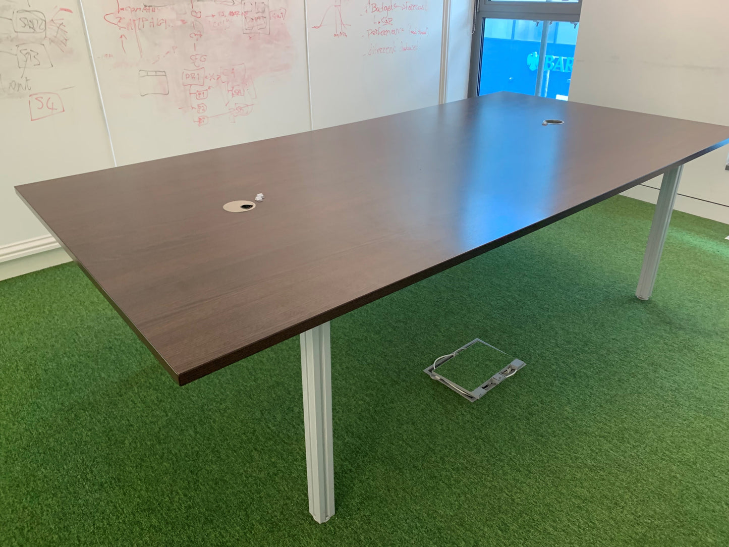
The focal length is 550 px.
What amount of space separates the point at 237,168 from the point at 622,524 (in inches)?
65.7

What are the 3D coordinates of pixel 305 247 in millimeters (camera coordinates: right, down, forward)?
(-148, -66, 1396)

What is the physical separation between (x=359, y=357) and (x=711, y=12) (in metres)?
2.94

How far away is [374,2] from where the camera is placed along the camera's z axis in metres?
3.92

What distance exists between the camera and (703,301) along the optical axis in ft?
8.80

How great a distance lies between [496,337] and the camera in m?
2.42

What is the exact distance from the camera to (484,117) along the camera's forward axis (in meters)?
2.66

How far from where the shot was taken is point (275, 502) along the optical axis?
5.44 ft

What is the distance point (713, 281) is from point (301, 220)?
2.37 meters

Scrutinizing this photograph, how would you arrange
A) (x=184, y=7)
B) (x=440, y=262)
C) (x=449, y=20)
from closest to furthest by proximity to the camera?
(x=440, y=262) → (x=184, y=7) → (x=449, y=20)

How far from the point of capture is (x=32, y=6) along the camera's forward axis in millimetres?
2619

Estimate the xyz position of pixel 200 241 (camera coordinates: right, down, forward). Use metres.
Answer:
(-0.42, -0.08, 1.42)

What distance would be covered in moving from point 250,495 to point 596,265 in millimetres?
2228

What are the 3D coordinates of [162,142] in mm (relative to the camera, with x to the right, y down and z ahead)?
(-1175, -763, 3213)

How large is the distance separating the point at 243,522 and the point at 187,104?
2.46 meters

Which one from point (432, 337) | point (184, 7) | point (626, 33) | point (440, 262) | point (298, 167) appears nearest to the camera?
point (440, 262)

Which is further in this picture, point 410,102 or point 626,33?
point 410,102

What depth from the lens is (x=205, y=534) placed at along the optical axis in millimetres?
1561

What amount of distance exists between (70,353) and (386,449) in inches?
55.9

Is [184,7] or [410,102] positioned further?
[410,102]

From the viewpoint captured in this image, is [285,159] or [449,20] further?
[449,20]

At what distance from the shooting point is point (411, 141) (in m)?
2.30

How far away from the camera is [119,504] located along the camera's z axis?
165cm
